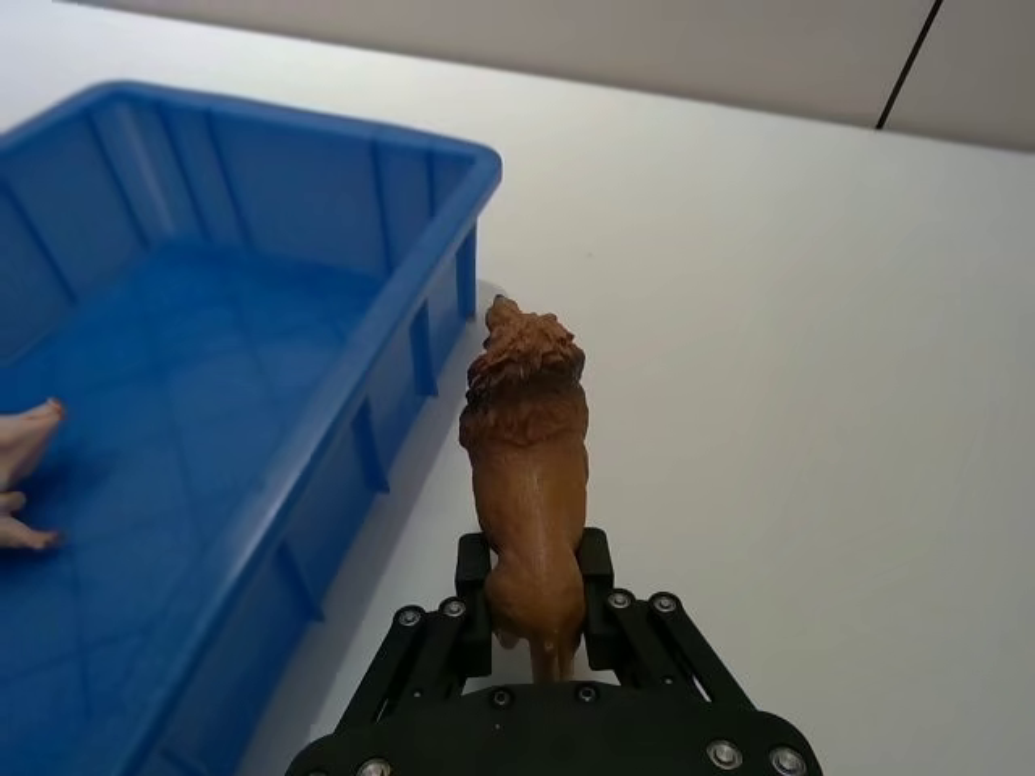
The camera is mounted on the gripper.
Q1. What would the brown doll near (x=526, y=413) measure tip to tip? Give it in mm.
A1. I'd guess 81 mm.

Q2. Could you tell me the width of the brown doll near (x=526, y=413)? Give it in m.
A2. I'd put it at 0.029 m.

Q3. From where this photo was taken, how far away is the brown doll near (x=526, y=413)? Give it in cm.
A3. 16.4 cm from the camera.

